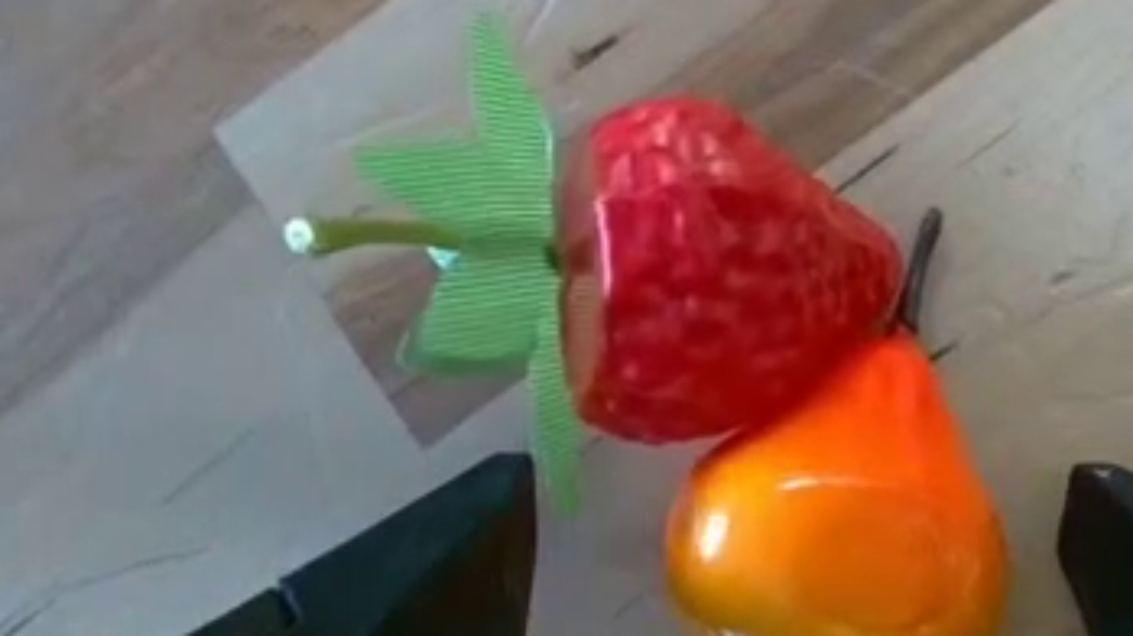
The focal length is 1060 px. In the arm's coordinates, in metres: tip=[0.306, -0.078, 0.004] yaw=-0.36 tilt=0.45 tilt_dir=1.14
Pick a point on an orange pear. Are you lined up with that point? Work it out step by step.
Orange pear: at (842, 553)
Where the gripper would land: (798, 512)
Error right in the picture ≈ 0.001 m
Error up in the picture ≈ -0.002 m
Picture right, in the arm's axes = (cos(yaw), sin(yaw)) = (cos(-0.36), sin(-0.36)) = (0.936, -0.352)
Picture up, in the arm's axes = (-sin(yaw), cos(yaw)) = (0.352, 0.936)
Move = error right · picture right + error up · picture up = 0.001 · (0.936, -0.352) + (-0.002) · (0.352, 0.936) = (0.000, -0.002) m
Target = tip + move = (0.306, -0.078) + (0.000, -0.002) = (0.306, -0.080) m
Length of the move = √(0.000² + (-0.002)²) = 0.002 m
Lined up (within 0.02 m)? 0.002 < 0.02, so yes
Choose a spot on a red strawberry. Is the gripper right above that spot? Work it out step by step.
Red strawberry: at (728, 274)
Where the gripper would land: (798, 512)
Error right in the picture ≈ -0.008 m
Error up in the picture ≈ 0.022 m
Picture right, in the arm's axes = (cos(yaw), sin(yaw)) = (cos(-0.36), sin(-0.36)) = (0.936, -0.352)
Picture up, in the arm's axes = (-sin(yaw), cos(yaw)) = (0.352, 0.936)
Move = error right · picture right + error up · picture up = -0.008 · (0.936, -0.352) + 0.022 · (0.352, 0.936) = (0.000, 0.023) m
Target = tip + move = (0.306, -0.078) + (0.000, 0.023) = (0.306, -0.055) m
Length of the move = √(0.000² + 0.023²) = 0.023 m
Lined up (within 0.02 m)? 0.023 ≥ 0.02, so no
